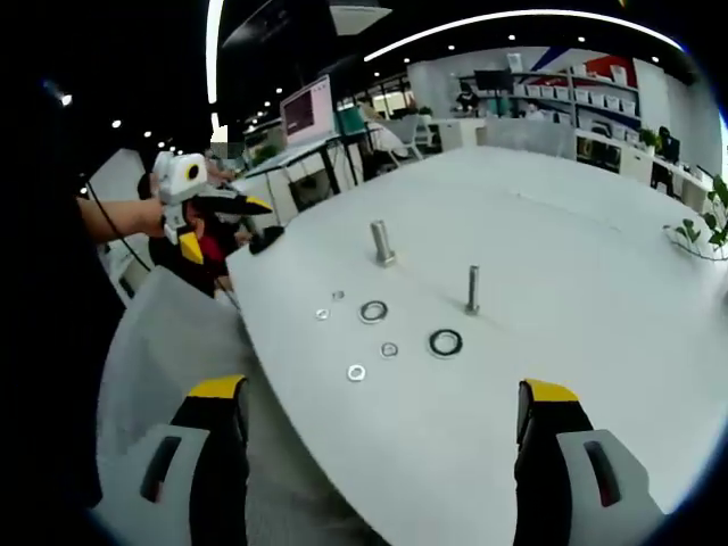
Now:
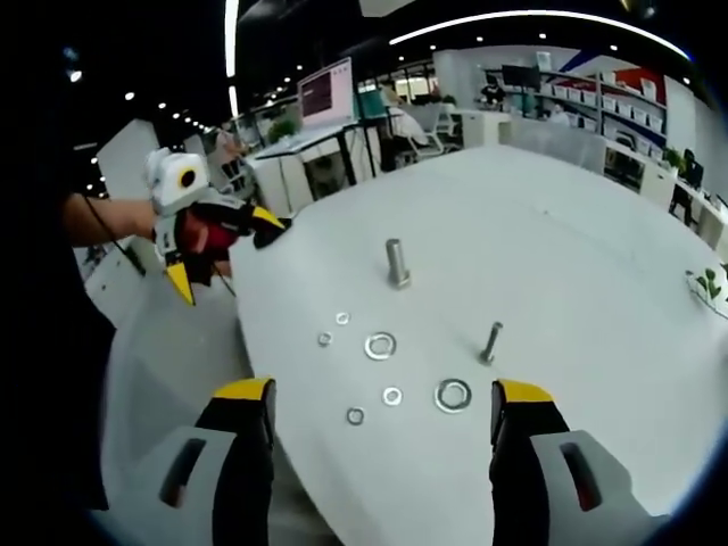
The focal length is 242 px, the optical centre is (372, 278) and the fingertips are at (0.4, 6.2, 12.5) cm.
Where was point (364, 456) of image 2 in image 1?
[367, 409]
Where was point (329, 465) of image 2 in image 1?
[334, 427]
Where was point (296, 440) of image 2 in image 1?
[301, 411]
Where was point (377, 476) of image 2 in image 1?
[382, 425]
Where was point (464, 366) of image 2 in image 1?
[452, 318]
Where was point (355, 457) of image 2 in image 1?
[359, 411]
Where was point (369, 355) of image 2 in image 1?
[363, 321]
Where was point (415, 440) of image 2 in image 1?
[415, 386]
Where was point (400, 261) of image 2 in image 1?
[385, 240]
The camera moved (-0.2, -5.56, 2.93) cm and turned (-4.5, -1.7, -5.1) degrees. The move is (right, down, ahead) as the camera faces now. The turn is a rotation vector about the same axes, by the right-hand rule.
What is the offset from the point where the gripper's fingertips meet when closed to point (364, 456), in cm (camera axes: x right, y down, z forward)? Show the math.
Match in image 1: (367, 409)
Lens distortion: too large to triangulate
Depth ≈ 16.8 cm
Right of the camera ≈ -0.7 cm
Down from the camera ≈ 15.5 cm
From the fingertips = (right, down, depth) − fingertips = (-0.7, 15.5, 16.8) − (0.4, 6.2, 12.5) = (-1.1, 9.3, 4.3) cm
If I closed now, would that point be between the fingertips? no
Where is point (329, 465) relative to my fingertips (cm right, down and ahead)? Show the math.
Match in image 1: (334, 427)
Lens distortion: too large to triangulate
Depth ≈ 16.4 cm
Right of the camera ≈ -3.9 cm
Down from the camera ≈ 16.6 cm
From the fingertips = (right, down, depth) − fingertips = (-3.9, 16.6, 16.4) − (0.4, 6.2, 12.5) = (-4.3, 10.4, 3.9) cm
If I closed now, would that point be between the fingertips? no
